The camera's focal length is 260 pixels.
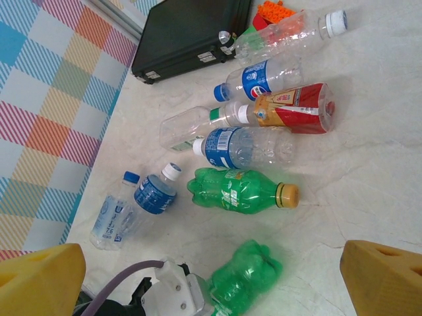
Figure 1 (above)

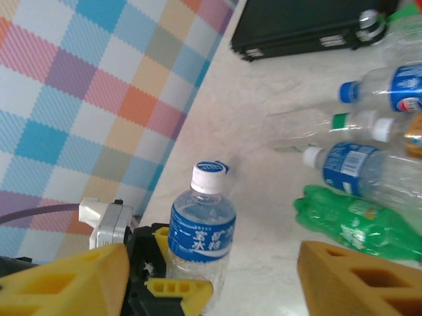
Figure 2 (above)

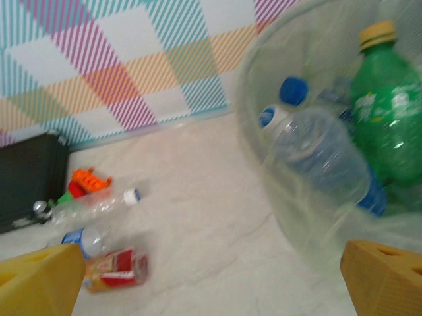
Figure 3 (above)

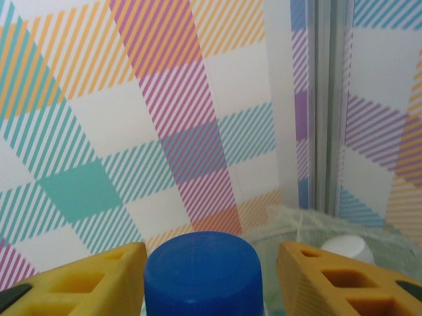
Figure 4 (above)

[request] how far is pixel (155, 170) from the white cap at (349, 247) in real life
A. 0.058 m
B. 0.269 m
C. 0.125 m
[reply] B.
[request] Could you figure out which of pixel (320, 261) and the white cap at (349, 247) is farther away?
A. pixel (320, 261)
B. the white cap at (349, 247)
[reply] B.
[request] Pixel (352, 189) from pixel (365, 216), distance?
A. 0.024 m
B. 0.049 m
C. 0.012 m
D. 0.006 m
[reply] B.
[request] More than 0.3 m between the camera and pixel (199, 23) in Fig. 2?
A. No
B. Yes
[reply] B.
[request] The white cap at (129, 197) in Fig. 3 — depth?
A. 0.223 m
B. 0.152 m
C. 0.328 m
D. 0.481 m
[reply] D.
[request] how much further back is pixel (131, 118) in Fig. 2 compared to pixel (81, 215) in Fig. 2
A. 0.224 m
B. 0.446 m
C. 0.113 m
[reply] B.
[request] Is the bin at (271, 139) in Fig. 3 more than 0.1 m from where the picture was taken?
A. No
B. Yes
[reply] B.
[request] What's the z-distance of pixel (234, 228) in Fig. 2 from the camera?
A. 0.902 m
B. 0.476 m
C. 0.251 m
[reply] C.
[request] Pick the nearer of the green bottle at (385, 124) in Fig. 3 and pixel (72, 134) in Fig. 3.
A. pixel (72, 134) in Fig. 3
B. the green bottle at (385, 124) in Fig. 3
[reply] B.
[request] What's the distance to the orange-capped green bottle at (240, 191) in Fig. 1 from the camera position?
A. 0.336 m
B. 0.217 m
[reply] A.
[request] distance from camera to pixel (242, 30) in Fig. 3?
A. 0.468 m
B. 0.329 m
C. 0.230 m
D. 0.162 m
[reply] A.
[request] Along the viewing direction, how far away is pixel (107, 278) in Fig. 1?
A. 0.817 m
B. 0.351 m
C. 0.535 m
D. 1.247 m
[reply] C.
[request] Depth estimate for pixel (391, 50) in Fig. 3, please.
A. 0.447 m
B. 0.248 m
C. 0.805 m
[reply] B.
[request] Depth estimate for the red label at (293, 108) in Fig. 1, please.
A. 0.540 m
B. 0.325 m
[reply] B.
